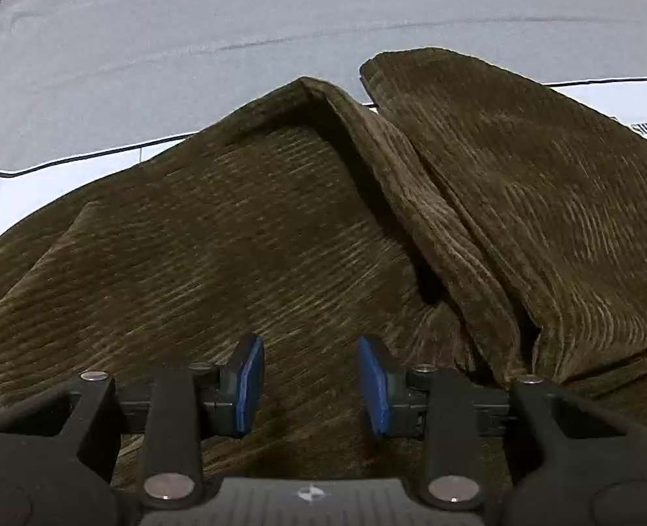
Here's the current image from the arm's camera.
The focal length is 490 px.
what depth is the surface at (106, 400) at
Maybe 8.9 cm.
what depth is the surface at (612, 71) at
Maybe 41.9 cm.
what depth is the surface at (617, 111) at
Maybe 37.8 cm.
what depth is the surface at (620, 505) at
Maybe 5.3 cm.
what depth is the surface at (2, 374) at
Maybe 18.3 cm.
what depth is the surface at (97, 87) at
Maybe 40.3 cm.
